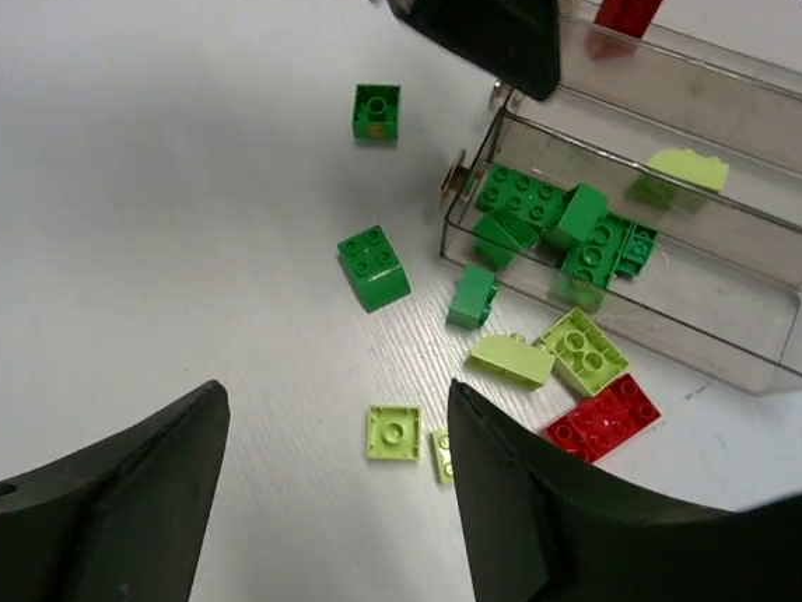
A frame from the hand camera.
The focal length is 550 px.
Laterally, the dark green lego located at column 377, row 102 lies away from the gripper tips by 1.6 centimetres to the right.
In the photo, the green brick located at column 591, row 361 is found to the right of the gripper.
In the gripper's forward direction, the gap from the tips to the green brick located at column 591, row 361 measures 12.1 centimetres.
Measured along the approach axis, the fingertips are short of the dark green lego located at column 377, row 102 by 28.8 centimetres.
